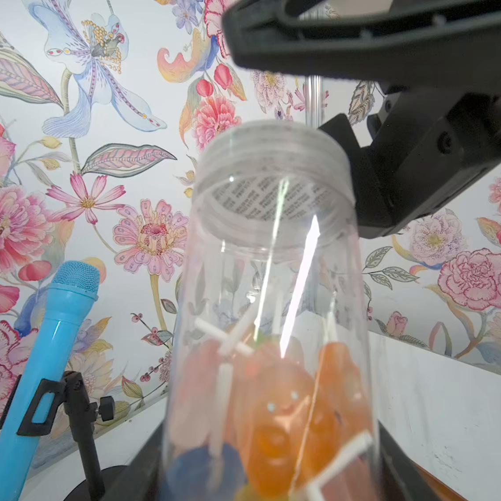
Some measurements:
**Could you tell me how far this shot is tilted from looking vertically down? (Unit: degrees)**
76 degrees.

